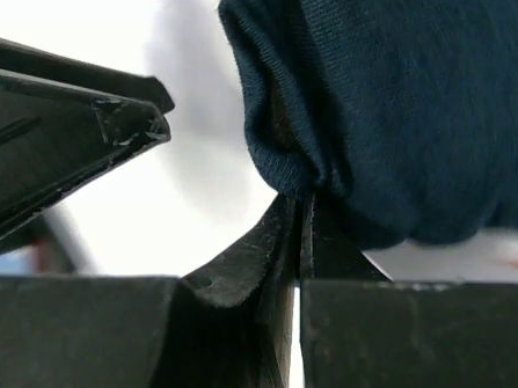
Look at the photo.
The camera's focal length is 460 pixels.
The Euclidean distance from the gripper fingertips to the navy blue sock at (496,63) is 7.8 centimetres.
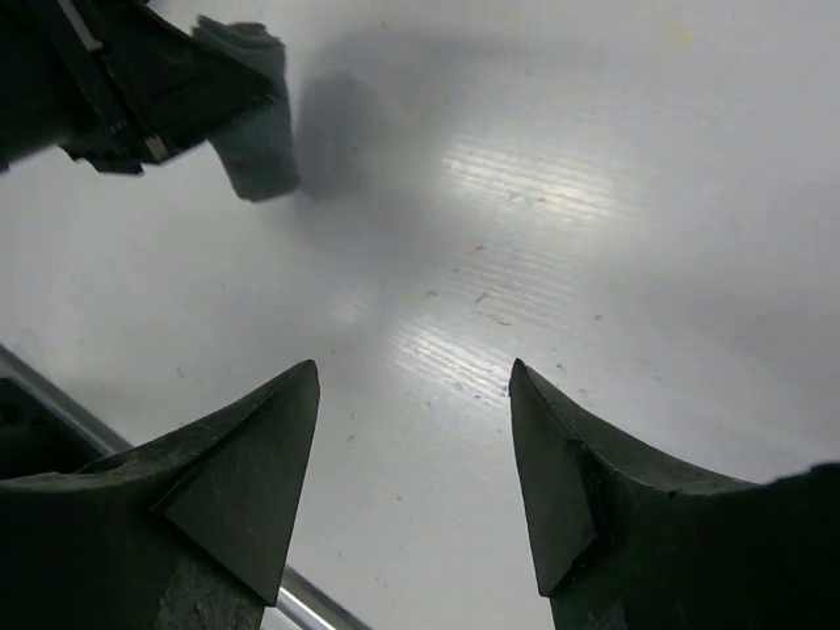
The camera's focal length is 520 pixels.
The Euclidean distance from the gripper fingertips to the roll at (259,143) is 19.7 centimetres.
